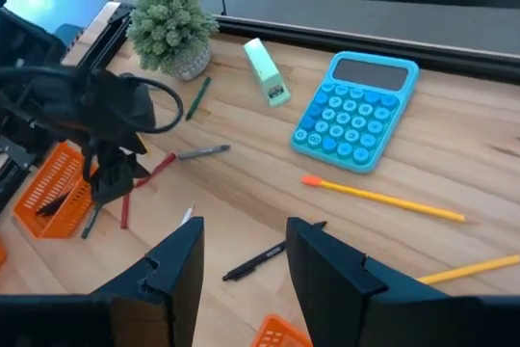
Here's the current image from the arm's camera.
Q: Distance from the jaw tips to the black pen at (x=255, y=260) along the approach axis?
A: 228 mm
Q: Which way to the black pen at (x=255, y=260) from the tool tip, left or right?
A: right
